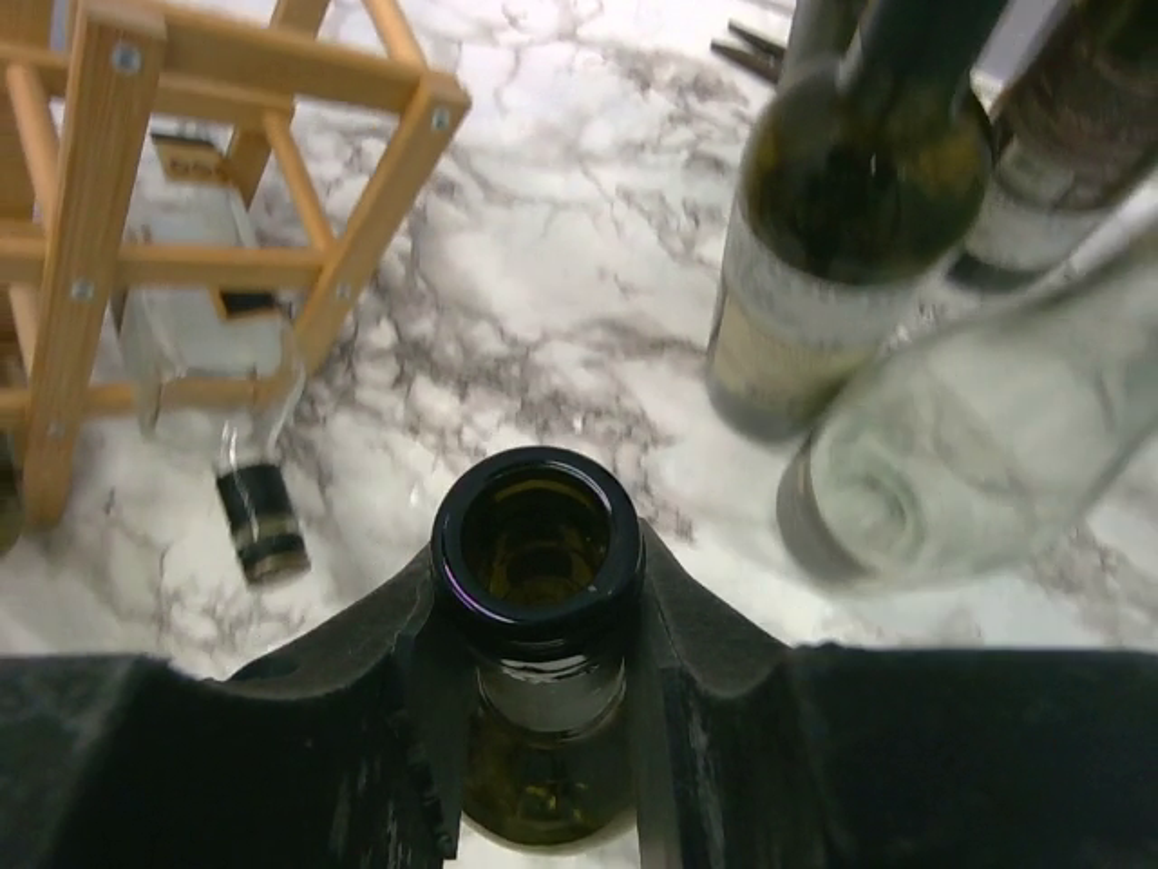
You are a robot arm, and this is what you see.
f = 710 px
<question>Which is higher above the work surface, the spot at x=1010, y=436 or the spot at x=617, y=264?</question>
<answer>spot at x=1010, y=436</answer>
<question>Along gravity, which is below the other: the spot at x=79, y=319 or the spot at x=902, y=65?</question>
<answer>spot at x=79, y=319</answer>
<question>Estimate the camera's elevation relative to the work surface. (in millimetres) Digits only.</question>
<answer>377</answer>
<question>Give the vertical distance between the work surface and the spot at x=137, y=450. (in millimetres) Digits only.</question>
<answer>0</answer>
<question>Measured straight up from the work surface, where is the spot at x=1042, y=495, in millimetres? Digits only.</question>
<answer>181</answer>
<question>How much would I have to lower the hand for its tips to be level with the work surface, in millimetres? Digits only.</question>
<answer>230</answer>
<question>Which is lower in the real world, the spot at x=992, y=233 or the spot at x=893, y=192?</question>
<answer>spot at x=992, y=233</answer>
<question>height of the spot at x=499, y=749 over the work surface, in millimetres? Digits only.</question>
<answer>222</answer>
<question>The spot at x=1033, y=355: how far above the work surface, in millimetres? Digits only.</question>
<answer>218</answer>
